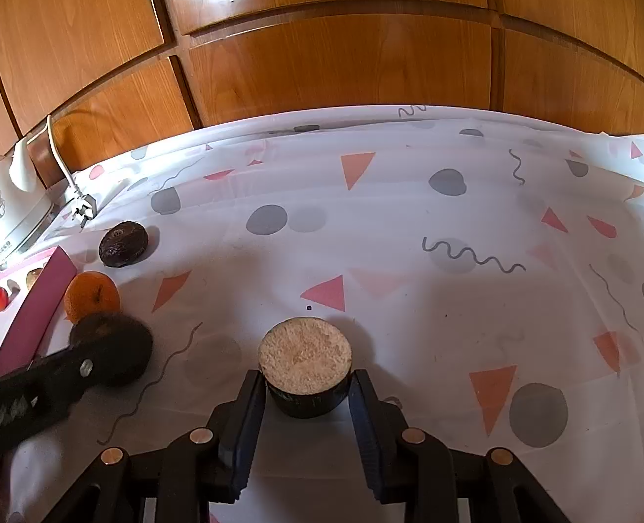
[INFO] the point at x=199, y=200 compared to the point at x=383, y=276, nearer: point at x=383, y=276
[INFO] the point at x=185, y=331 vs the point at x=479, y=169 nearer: point at x=185, y=331
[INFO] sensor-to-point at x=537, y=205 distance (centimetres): 19.6
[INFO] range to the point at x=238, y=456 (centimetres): 6.7
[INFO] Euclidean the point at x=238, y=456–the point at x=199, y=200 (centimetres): 21.4
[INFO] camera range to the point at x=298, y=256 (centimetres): 18.6
